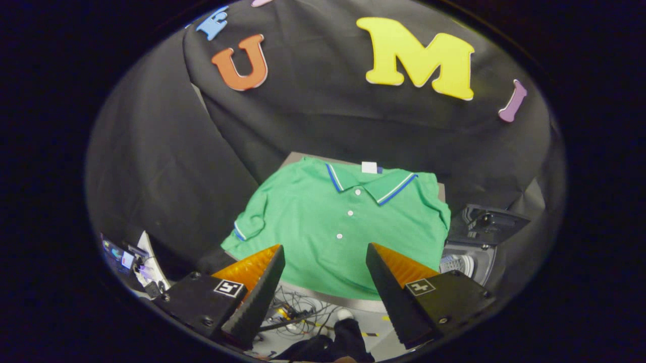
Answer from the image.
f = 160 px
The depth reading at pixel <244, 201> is 1.045 metres.
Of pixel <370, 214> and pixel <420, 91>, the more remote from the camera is pixel <420, 91>.
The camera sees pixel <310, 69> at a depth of 0.406 metres.
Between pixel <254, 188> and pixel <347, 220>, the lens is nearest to pixel <347, 220>.
